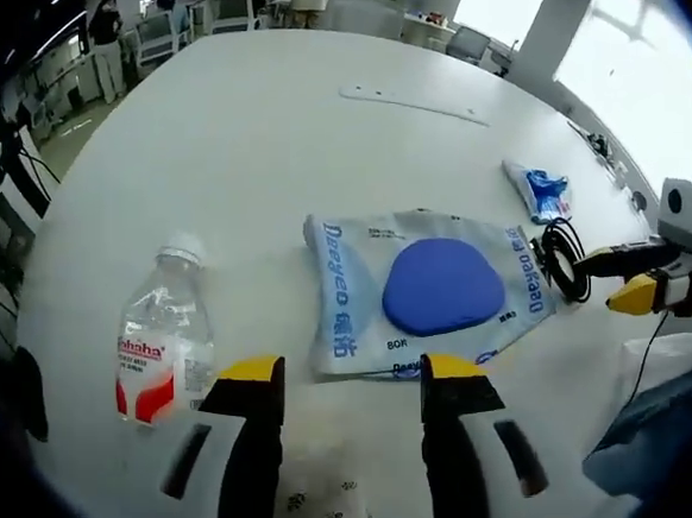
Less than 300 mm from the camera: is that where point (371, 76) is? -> no
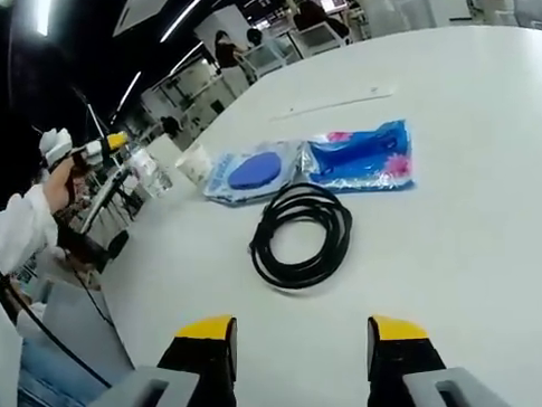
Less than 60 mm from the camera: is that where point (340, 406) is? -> no
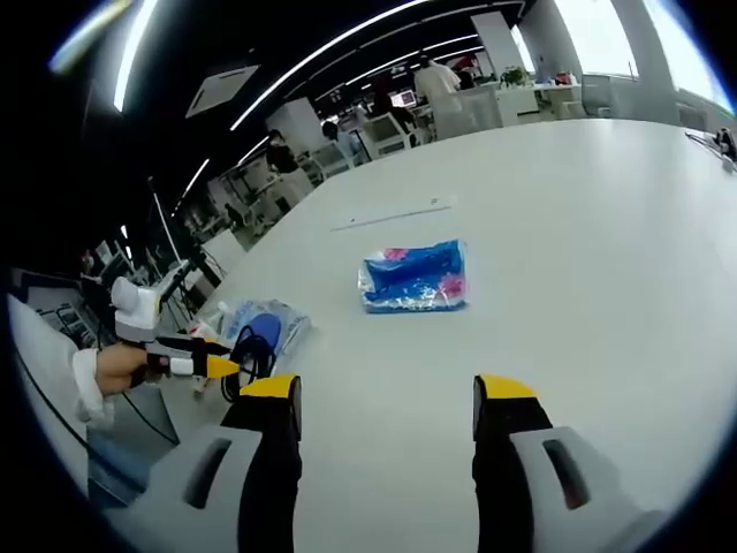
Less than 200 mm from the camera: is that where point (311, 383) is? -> no
